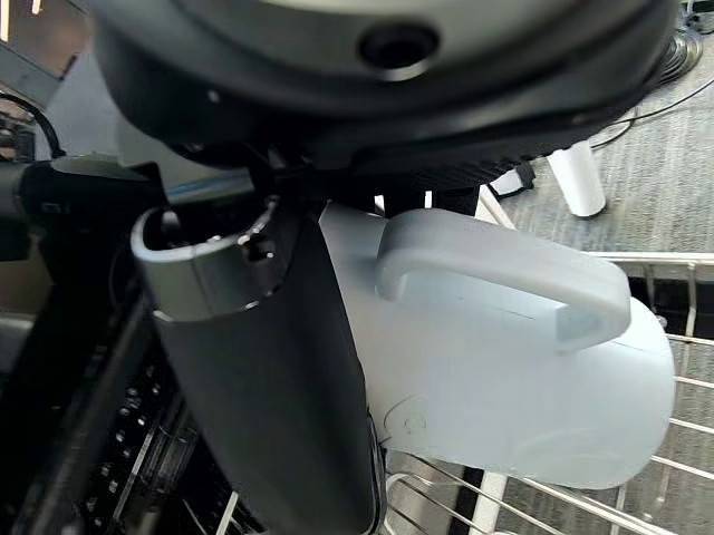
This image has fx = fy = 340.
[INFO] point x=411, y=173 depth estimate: 2.8 inches
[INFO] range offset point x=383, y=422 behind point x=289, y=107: 2.1 inches
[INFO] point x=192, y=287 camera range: 2.2 inches
